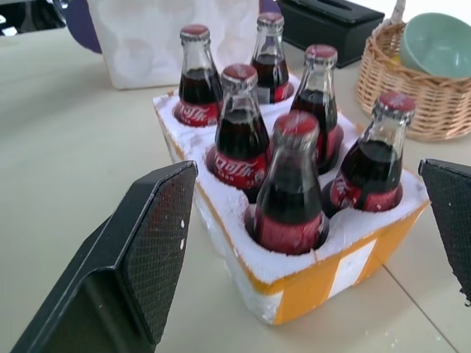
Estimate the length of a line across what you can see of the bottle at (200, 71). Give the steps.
Physical size ~ 9.8 cm
Edge pixels: (197, 126), (204, 26)
Apparent size = sqrt((204 - 197)**2 + (126 - 26)**2) = 100 px
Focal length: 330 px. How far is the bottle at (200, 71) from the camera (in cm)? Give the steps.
Depth = focal length * physical size / apparent size = 330 * 9.8 / 100 = 32.3 cm
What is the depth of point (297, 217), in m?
0.21
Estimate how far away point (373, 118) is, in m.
0.23
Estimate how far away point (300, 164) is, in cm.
20.3
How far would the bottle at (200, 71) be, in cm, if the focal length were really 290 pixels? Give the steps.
Depth = focal length * physical size / apparent size = 290 * 9.8 / 100 = 28.4 cm
